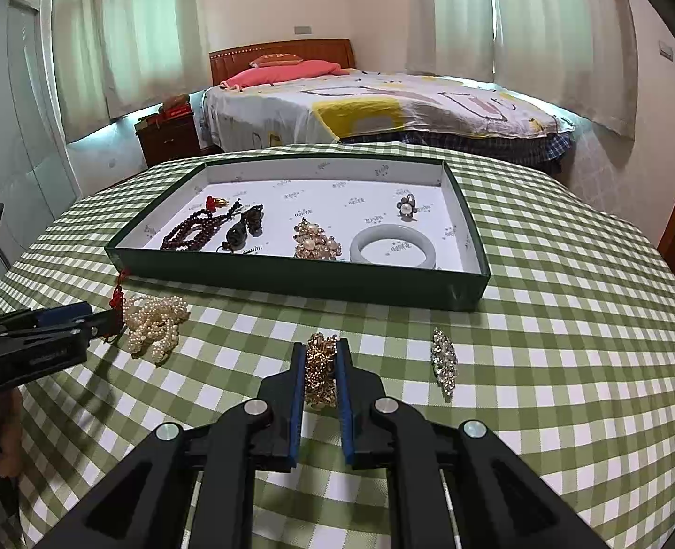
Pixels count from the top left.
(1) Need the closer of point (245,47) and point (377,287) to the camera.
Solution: point (377,287)
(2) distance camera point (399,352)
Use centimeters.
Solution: 16.6
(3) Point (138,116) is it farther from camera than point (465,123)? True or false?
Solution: True
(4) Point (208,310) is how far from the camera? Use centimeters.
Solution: 19.6
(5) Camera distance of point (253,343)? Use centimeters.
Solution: 17.4
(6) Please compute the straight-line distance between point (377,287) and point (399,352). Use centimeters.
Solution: 4.4
